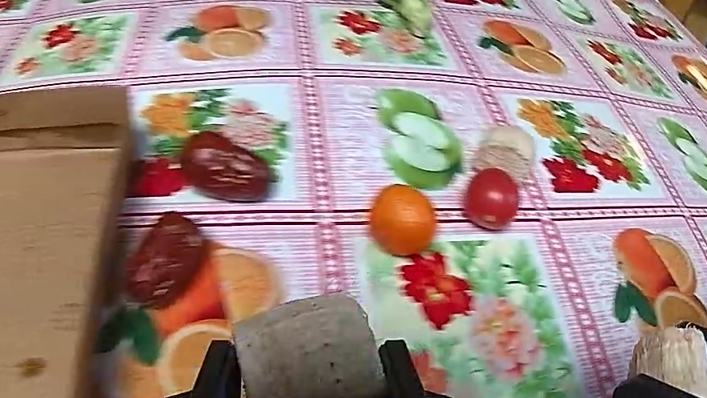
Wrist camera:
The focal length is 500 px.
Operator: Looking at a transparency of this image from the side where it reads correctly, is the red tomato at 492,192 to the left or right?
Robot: right
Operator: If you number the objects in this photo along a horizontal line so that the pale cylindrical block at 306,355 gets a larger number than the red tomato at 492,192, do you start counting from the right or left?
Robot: right
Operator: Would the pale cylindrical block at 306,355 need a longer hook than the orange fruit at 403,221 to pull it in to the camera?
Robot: no
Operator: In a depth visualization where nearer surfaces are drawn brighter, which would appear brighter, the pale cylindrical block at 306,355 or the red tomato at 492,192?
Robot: the pale cylindrical block
